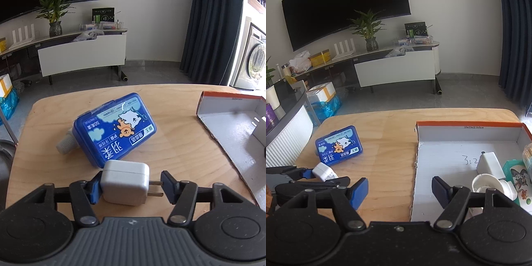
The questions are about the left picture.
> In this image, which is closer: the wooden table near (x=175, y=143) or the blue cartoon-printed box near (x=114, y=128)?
blue cartoon-printed box
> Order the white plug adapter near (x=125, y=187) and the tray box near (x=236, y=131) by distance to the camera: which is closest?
white plug adapter
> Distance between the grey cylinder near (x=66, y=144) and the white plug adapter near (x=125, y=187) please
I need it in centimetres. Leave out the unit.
9.4
